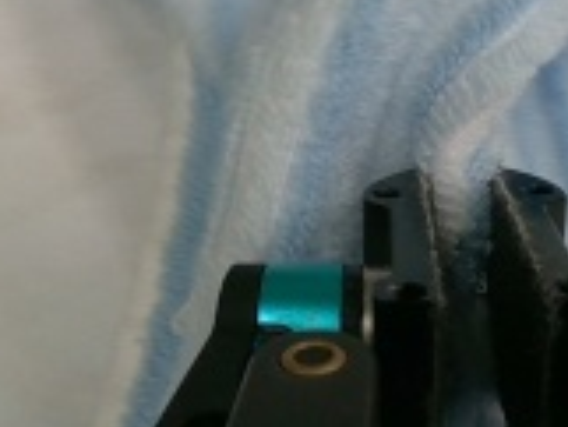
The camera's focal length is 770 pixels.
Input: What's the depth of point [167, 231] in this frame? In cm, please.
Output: About 15.2 cm from the camera.
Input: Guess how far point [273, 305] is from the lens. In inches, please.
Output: 3.3 in.
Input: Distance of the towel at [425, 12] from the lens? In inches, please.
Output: Maybe 6.3 in.
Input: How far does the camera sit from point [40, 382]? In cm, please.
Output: Looks like 14.6 cm.
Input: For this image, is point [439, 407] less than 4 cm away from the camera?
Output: Nope.
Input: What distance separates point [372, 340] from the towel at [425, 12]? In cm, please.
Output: Close to 10.1 cm.
